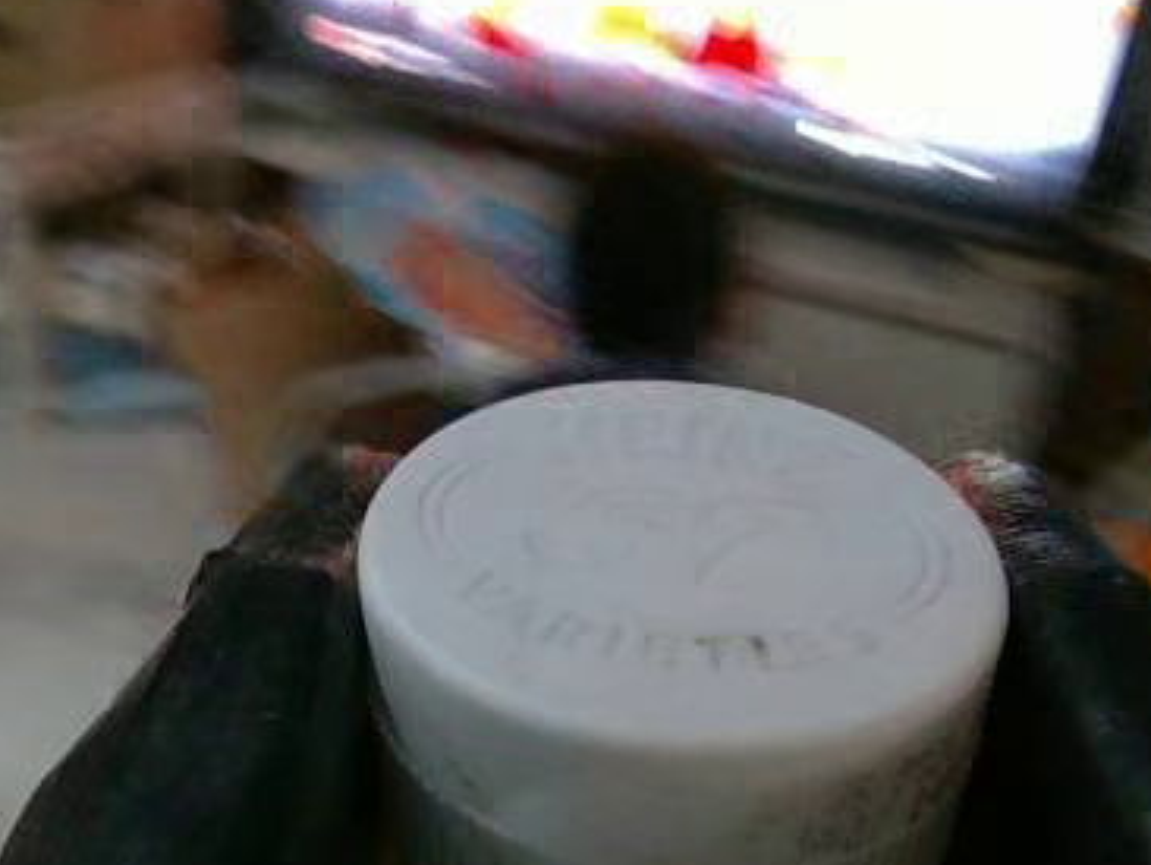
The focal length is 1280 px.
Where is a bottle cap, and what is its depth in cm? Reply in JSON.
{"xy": [687, 624], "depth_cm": 6.6}
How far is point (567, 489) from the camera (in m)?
0.077
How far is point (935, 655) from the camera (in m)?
0.065
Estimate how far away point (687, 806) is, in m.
0.061
